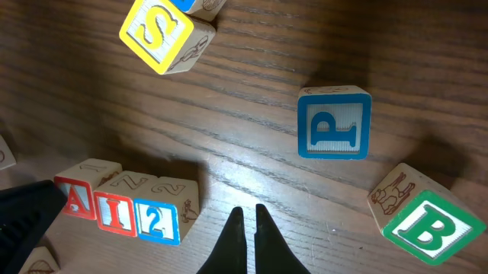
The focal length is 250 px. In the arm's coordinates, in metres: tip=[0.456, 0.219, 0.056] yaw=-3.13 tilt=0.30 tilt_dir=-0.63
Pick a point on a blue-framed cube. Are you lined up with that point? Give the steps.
Blue-framed cube: at (156, 213)
Where the gripper would land: (266, 168)
Offset right in the image ~ -0.061 m
Offset up in the image ~ -0.024 m
Image right, in the arm's axes = (cos(yaw), sin(yaw)) = (cos(-3.13), sin(-3.13)) = (-1.000, -0.012)
Image up, in the arm's axes = (-sin(yaw), cos(yaw)) = (0.012, -1.000)
Move = offset right * image right + offset up * image up = -0.061 * (-1.000, -0.012) + (-0.024) * (0.012, -1.000) = (0.061, 0.025) m
Target = tip + move = (0.456, 0.219) + (0.061, 0.025) = (0.517, 0.244) m
Length of the move = sqrt(0.061**2 + 0.025**2) = 0.066 m
Lined up (within 0.02 m)? 0.066 >= 0.02, so no
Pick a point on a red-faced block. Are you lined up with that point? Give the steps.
Red-faced block: at (114, 195)
Where the gripper would land: (266, 168)
Offset right in the image ~ -0.089 m
Offset up in the image ~ -0.016 m
Image right, in the arm's axes = (cos(yaw), sin(yaw)) = (cos(-3.13), sin(-3.13)) = (-1.000, -0.012)
Image up, in the arm's axes = (-sin(yaw), cos(yaw)) = (0.012, -1.000)
Move = offset right * image right + offset up * image up = -0.089 * (-1.000, -0.012) + (-0.016) * (0.012, -1.000) = (0.089, 0.017) m
Target = tip + move = (0.456, 0.219) + (0.089, 0.017) = (0.545, 0.236) m
Length of the move = sqrt(0.089**2 + 0.017**2) = 0.091 m
Lined up (within 0.02 m)? 0.091 >= 0.02, so no
